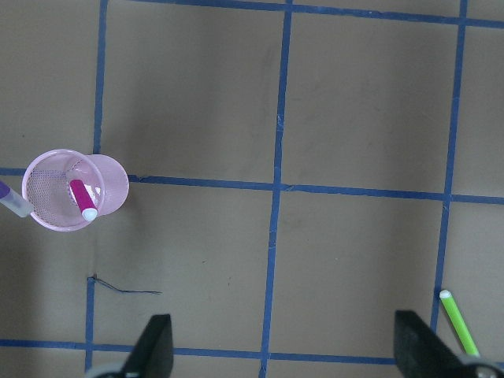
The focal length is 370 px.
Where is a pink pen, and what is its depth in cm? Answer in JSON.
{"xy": [84, 202], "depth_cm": 39.9}
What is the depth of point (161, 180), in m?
0.498
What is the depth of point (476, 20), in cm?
49.3
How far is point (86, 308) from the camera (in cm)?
50.7
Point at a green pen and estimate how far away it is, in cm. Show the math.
Location: (446, 298)
Edges: (443, 290), (473, 354)
Size in the image = sqrt((473 - 443)^2 + (354 - 290)^2) = 71 px
Actual size: about 10.4 cm
Distance from the camera = focal length * actual size / size in the image = 370 * 10.4 / 71 = 54.2 cm
